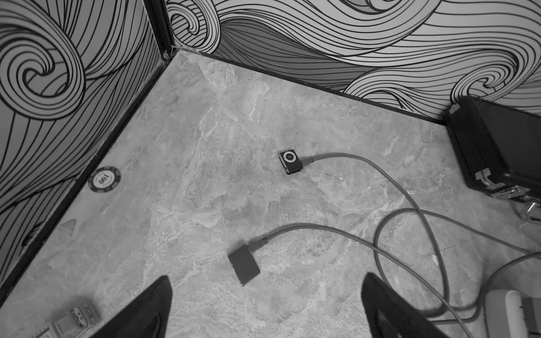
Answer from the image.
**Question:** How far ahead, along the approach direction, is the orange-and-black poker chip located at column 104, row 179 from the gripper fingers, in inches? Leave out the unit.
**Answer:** 7.5

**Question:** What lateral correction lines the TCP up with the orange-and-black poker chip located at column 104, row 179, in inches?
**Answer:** 9.7 left

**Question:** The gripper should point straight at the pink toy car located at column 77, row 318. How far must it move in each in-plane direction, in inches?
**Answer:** 8.0 left, 5.3 down

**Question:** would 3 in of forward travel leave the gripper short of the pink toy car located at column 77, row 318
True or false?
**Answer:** false

